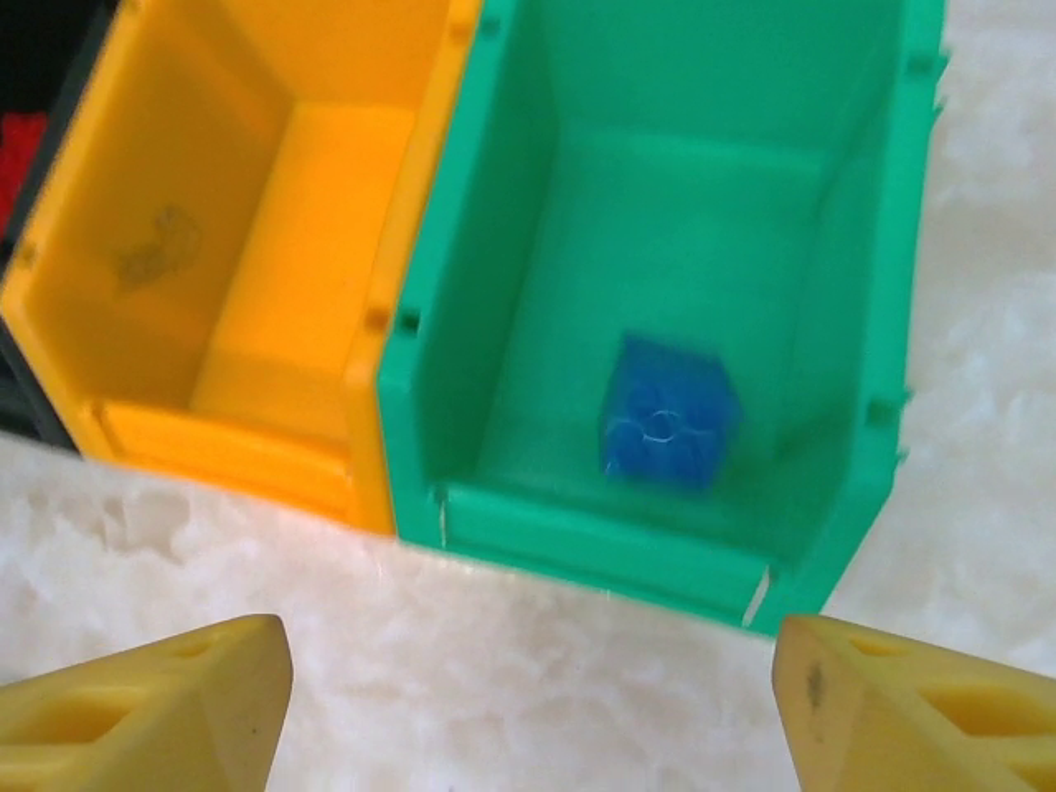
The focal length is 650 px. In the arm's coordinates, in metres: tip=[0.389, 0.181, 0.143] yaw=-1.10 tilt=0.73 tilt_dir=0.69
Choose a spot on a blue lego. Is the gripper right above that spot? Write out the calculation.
Blue lego: at (672, 408)
Where the gripper would land: (604, 607)
Offset right in the picture ~ 0.026 m
Offset up in the picture ~ 0.060 m
Picture right, in the arm's axes = (cos(yaw), sin(yaw)) = (cos(-1.10), sin(-1.10)) = (0.454, -0.891)
Picture up, in the arm's axes = (-sin(yaw), cos(yaw)) = (0.891, 0.454)
Move = offset right * picture right + offset up * picture up = 0.026 * (0.454, -0.891) + 0.060 * (0.891, 0.454) = (0.065, 0.004) m
New position = tip + move = (0.389, 0.181) + (0.065, 0.004) = (0.454, 0.185) m
Length of the move = sqrt(0.065**2 + 0.004**2) = 0.065 m
Lined up (within 0.02 m)? 0.065 >= 0.02, so no
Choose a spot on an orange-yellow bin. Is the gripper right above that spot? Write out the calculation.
Orange-yellow bin: at (218, 240)
Where the gripper would land: (604, 607)
Offset right in the picture ~ -0.143 m
Offset up in the picture ~ 0.138 m
Picture right, in the arm's axes = (cos(yaw), sin(yaw)) = (cos(-1.10), sin(-1.10)) = (0.454, -0.891)
Picture up, in the arm's axes = (-sin(yaw), cos(yaw)) = (0.891, 0.454)
Move = offset right * picture right + offset up * picture up = -0.143 * (0.454, -0.891) + 0.138 * (0.891, 0.454) = (0.058, 0.190) m
New position = tip + move = (0.389, 0.181) + (0.058, 0.190) = (0.447, 0.371) m
Length of the move = sqrt(0.058**2 + 0.190**2) = 0.199 m
Lined up (within 0.02 m)? 0.199 >= 0.02, so no
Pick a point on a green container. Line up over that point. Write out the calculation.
Green container: at (690, 174)
Where the gripper would land: (604, 607)
Offset right in the picture ~ 0.039 m
Offset up in the picture ~ 0.155 m
Picture right, in the arm's axes = (cos(yaw), sin(yaw)) = (cos(-1.10), sin(-1.10)) = (0.454, -0.891)
Picture up, in the arm's axes = (-sin(yaw), cos(yaw)) = (0.891, 0.454)
Move = offset right * picture right + offset up * picture up = 0.039 * (0.454, -0.891) + 0.155 * (0.891, 0.454) = (0.156, 0.036) m
New position = tip + move = (0.389, 0.181) + (0.156, 0.036) = (0.545, 0.217) m
Length of the move = sqrt(0.156**2 + 0.036**2) = 0.160 m
Lined up already (within 0.02 m)? 0.160 >= 0.02, so no
